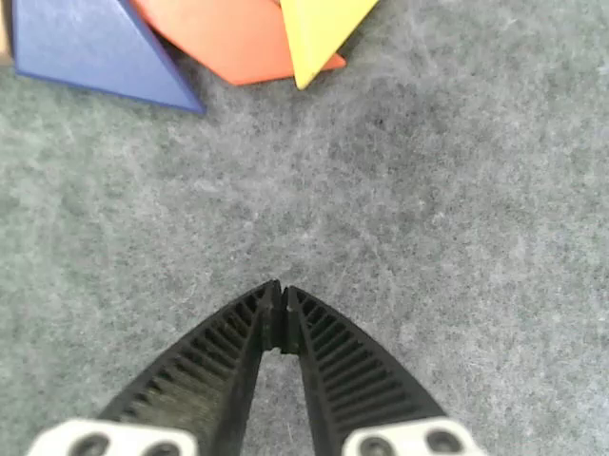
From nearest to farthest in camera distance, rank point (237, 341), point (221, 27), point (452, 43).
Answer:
point (237, 341), point (221, 27), point (452, 43)

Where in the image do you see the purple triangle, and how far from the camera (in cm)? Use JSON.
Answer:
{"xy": [90, 47], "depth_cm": 10.9}

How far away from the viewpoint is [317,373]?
0.091 m

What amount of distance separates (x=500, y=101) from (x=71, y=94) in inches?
5.62

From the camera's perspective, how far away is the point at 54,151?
0.394 feet

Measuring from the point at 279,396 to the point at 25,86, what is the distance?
0.116 m

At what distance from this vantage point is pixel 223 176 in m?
0.132

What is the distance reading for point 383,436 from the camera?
7.2 centimetres

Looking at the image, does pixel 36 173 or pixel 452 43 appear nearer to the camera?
pixel 36 173

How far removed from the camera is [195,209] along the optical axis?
0.130m

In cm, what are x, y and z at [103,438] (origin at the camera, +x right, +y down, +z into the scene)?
(-3.2, 3.5, 7.1)

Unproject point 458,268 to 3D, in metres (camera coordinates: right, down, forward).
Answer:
(0.056, 0.016, 0.154)

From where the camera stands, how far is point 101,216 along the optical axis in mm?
123

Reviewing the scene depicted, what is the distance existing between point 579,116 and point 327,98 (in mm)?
104

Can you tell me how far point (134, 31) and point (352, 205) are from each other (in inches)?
3.16

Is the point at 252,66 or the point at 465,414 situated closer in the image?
the point at 252,66

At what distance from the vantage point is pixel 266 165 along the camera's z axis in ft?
0.444

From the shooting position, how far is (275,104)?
0.447ft
